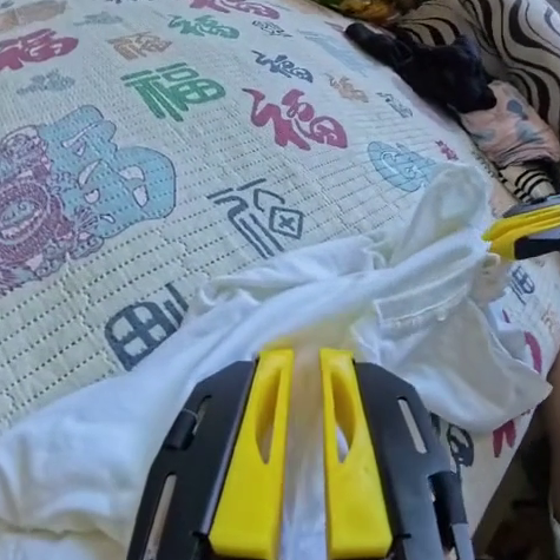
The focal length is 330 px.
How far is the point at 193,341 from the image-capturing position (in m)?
0.18

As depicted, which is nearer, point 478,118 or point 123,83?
point 123,83

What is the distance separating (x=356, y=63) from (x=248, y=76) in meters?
0.30

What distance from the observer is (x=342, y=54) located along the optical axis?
1.804ft

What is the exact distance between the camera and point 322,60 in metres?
0.49

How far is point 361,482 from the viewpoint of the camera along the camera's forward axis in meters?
0.07

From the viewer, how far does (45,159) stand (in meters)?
0.23

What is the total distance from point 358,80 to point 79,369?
1.847 ft

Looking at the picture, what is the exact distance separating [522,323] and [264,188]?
34.9 cm

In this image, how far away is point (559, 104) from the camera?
0.54 m

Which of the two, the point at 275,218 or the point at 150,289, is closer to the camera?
the point at 150,289

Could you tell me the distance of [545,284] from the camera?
427 millimetres

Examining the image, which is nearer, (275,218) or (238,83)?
(275,218)

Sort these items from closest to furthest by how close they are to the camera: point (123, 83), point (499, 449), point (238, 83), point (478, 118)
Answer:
1. point (499, 449)
2. point (123, 83)
3. point (238, 83)
4. point (478, 118)

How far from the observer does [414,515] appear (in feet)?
0.18

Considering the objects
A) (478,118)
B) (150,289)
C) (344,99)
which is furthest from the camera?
(478,118)

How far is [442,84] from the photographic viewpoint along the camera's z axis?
1.979 ft

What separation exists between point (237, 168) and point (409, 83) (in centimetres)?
55.2

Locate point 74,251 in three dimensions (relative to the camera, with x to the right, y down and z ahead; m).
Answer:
(-0.136, -0.024, 0.200)

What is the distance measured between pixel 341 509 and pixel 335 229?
9.80 inches

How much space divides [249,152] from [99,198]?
0.14 m

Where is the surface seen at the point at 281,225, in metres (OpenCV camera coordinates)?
(0.001, -0.044, 0.267)

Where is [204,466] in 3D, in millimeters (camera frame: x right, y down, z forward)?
(-19, 44, 70)
